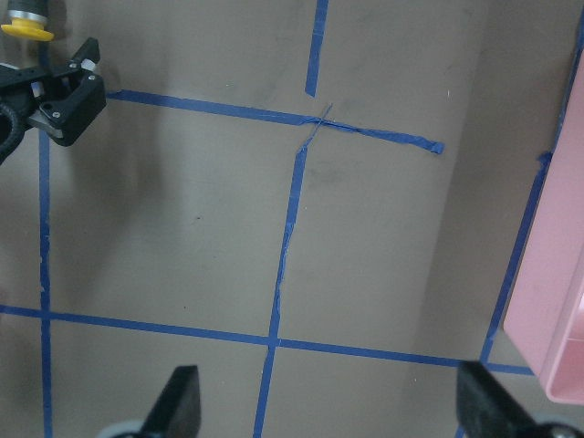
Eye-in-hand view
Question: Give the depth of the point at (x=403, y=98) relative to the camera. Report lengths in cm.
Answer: 39.4 centimetres

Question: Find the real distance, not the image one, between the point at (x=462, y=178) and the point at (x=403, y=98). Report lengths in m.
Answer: 0.098 metres

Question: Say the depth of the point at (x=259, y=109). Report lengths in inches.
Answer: 15.5 inches

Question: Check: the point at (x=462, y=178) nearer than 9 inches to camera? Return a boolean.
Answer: False

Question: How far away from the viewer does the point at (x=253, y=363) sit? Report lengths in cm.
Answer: 46.5 centimetres

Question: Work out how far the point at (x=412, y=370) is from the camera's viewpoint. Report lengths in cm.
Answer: 47.1 centimetres

